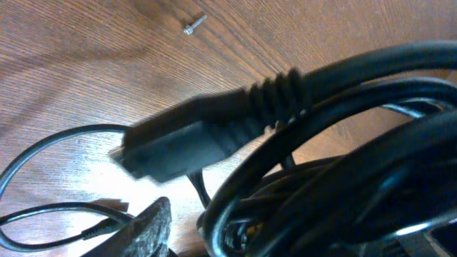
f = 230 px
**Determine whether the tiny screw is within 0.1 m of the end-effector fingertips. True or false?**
false

